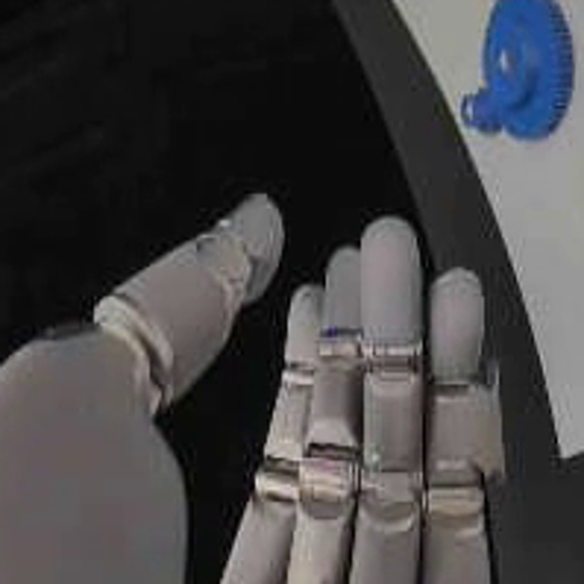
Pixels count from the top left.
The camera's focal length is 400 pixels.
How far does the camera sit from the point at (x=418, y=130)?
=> About 38.1 cm from the camera.
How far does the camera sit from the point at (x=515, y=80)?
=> About 17.5 cm from the camera.
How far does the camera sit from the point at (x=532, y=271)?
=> About 21.7 cm from the camera.
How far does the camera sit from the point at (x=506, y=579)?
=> About 26.6 cm from the camera.
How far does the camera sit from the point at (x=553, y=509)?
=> About 21.4 cm from the camera.
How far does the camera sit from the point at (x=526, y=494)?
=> About 24.7 cm from the camera.
